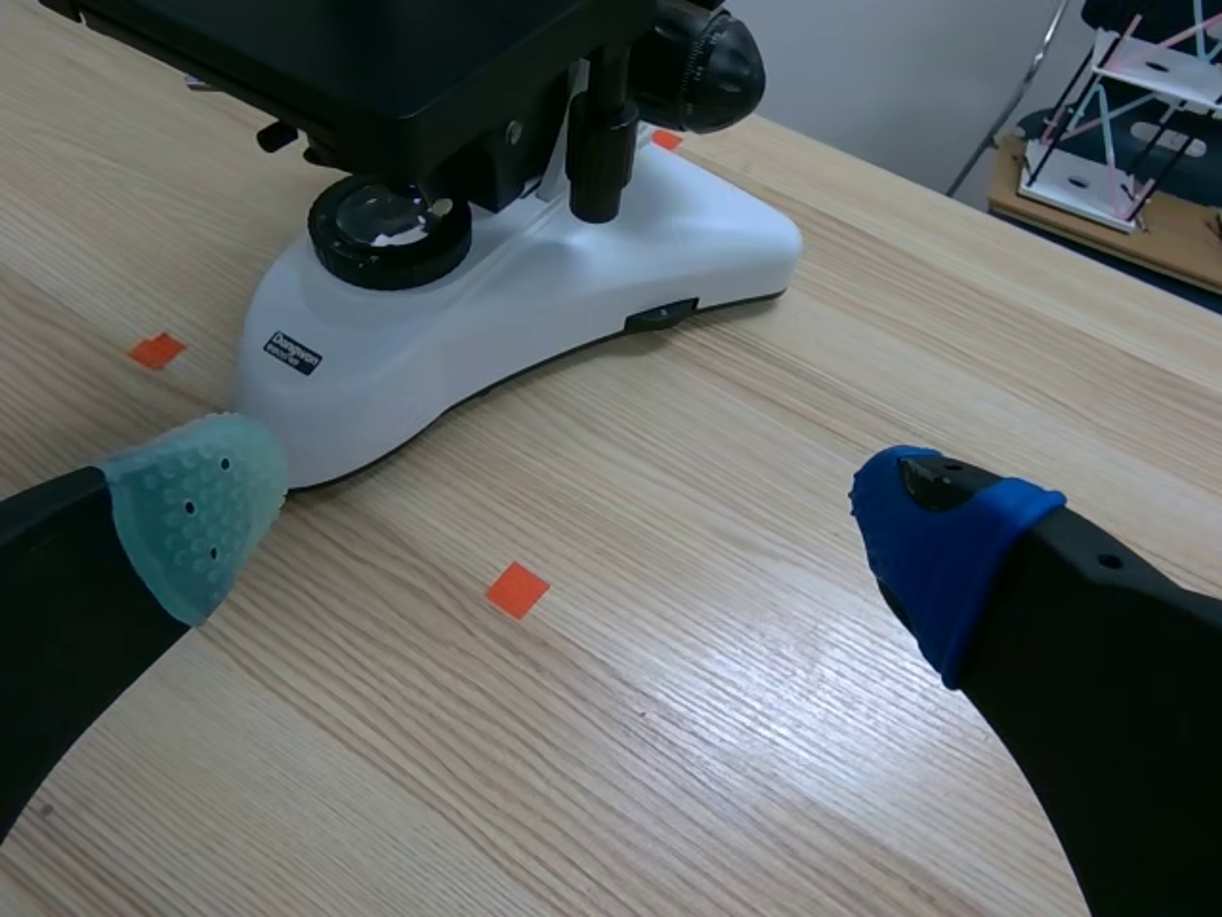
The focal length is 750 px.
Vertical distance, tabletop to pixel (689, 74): 5 inches
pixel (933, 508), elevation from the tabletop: 8 inches
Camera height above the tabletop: 11 inches
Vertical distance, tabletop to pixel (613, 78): 6 inches
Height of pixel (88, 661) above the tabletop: 8 inches
